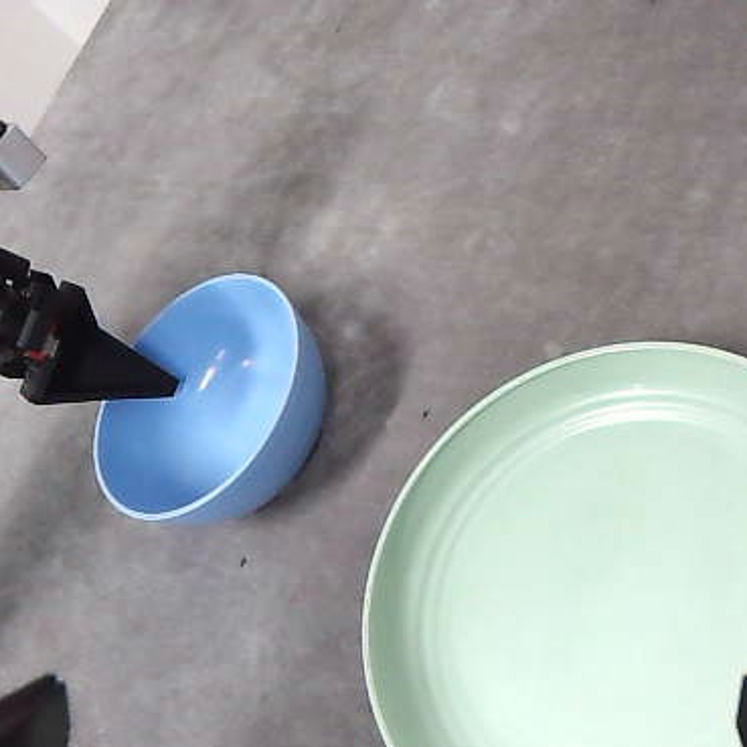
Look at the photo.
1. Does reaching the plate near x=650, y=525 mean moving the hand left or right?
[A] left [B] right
[B] right
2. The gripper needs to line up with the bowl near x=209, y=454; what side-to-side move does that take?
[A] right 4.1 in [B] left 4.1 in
[B] left 4.1 in
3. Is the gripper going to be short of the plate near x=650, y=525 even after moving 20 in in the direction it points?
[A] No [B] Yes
[A] No
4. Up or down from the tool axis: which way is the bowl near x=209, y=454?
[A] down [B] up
[A] down
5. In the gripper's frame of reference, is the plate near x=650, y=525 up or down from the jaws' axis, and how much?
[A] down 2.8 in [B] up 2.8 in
[A] down 2.8 in
